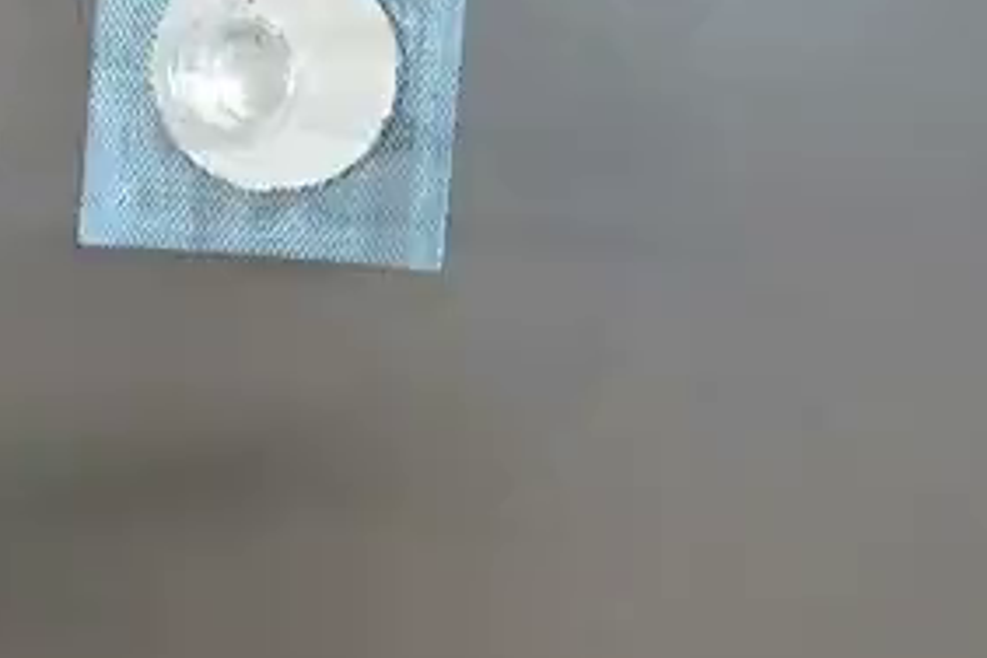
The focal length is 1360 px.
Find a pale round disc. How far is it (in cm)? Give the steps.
Location: (274, 43)
Edge pixels: (152, 68), (397, 68)
Size in pixels = 397 - 152 = 245 px
Real size ≈ 8.2 cm
Distance from the camera = focal length · real size / size in pixels = 1360 · 8.2 / 245 = 45.5 cm
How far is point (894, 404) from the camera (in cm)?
59.5
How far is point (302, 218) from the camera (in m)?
0.47
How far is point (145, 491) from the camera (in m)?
0.61
